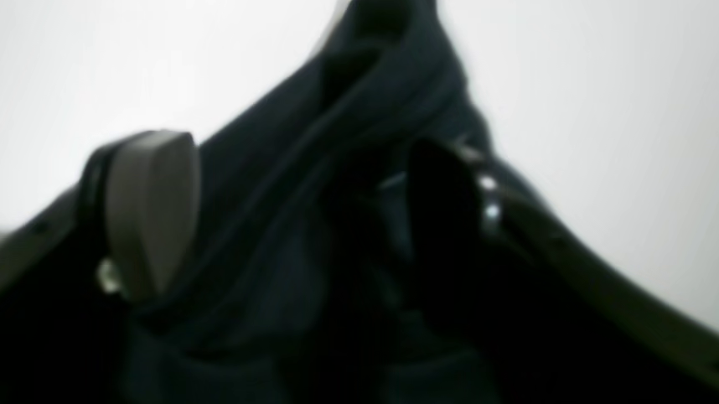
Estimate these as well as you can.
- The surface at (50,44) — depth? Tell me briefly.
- The surface at (50,44) sits about 121mm away.
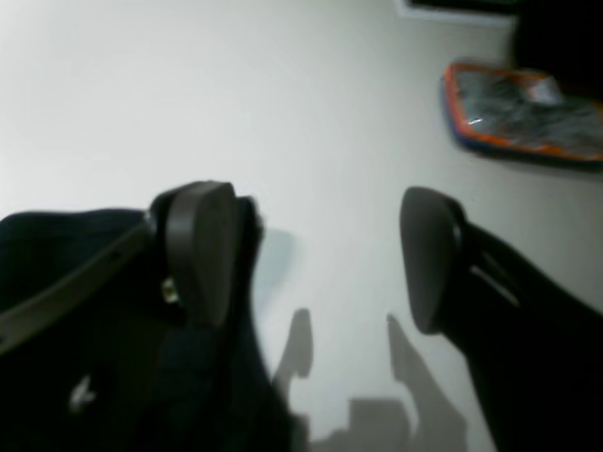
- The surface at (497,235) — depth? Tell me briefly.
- The surface at (497,235) sits about 322mm away.
